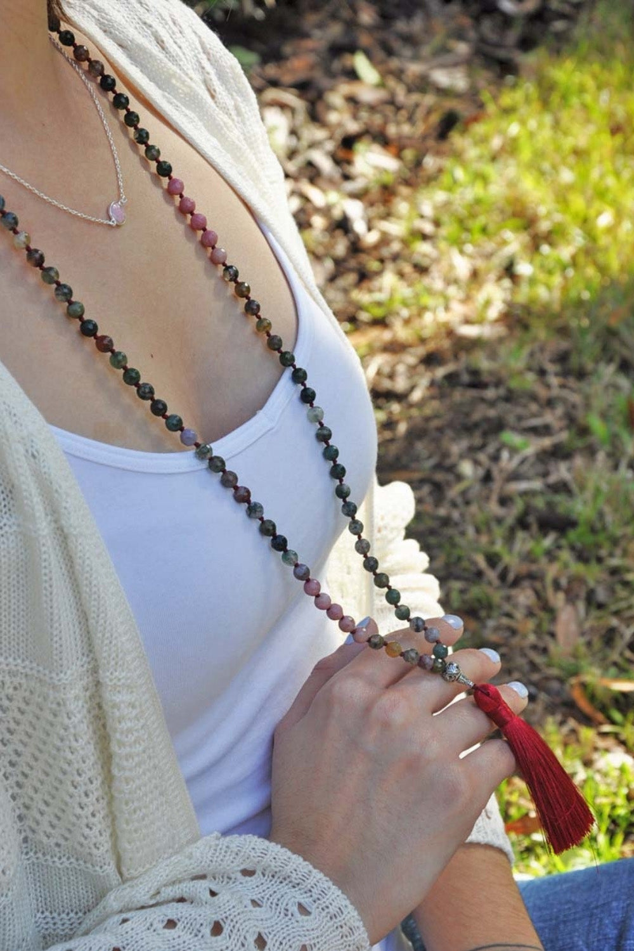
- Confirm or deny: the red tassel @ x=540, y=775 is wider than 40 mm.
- Nope.
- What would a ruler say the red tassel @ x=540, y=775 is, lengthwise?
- 76 mm.
